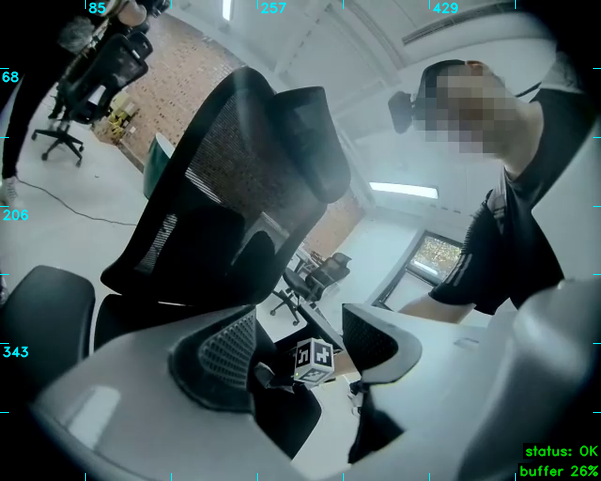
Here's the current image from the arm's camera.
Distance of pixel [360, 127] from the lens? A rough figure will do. 1.9 m
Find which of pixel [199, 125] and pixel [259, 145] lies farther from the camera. pixel [259, 145]
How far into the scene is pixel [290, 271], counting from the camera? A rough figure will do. 2.1 m
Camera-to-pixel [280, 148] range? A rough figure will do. 0.3 m
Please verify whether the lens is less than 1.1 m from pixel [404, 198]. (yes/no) no
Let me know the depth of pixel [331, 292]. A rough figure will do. 2.8 m
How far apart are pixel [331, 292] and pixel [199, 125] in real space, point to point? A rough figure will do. 3.0 m
